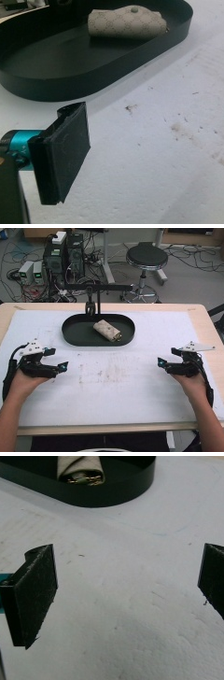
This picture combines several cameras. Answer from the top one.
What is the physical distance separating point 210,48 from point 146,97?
0.146m

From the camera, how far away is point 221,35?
30.6cm

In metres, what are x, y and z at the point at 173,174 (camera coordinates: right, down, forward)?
(0.049, 0.050, 0.156)

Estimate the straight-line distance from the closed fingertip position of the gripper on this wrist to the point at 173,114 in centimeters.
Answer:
9.4

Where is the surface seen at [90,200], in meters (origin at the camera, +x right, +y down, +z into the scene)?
(-0.014, 0.063, 0.148)

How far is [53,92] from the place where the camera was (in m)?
0.205

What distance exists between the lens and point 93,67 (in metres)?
0.251

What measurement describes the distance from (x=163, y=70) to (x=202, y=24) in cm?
15.9

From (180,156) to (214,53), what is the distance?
0.595 feet

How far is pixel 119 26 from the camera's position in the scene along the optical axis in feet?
0.902

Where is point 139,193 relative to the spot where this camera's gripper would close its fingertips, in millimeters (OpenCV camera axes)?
(-7, 53, 38)

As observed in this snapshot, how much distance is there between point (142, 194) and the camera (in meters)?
0.148

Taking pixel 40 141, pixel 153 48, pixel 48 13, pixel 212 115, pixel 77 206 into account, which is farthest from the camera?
pixel 48 13

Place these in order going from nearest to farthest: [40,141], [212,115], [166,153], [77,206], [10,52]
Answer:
[40,141] < [77,206] < [166,153] < [212,115] < [10,52]

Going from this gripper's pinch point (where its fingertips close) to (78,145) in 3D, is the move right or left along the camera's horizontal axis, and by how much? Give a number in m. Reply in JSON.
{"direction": "left", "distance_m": 0.043}

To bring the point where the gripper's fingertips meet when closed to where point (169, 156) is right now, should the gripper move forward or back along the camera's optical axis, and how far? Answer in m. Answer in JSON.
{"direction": "forward", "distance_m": 0.056}

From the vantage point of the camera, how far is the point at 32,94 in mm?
211

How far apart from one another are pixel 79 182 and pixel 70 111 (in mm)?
80

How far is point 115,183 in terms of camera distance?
155 mm

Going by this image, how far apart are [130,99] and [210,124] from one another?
0.280ft

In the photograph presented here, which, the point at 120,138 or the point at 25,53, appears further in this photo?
the point at 25,53

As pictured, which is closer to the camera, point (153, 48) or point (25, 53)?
point (153, 48)

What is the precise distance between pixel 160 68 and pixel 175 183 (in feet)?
0.484

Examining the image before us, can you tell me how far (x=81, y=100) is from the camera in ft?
0.712

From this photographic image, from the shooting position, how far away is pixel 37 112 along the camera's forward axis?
20.7 cm

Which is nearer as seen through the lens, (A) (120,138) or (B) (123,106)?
(A) (120,138)

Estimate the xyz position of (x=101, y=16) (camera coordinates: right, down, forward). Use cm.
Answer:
(-1.4, -13.0, 27.9)
